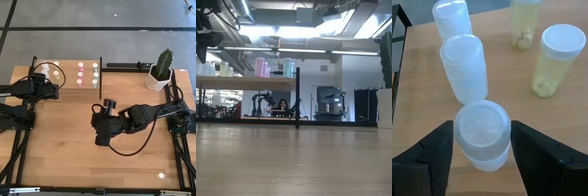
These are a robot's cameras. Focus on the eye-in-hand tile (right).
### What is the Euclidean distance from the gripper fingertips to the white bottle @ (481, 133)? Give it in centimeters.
Close to 1.8cm.

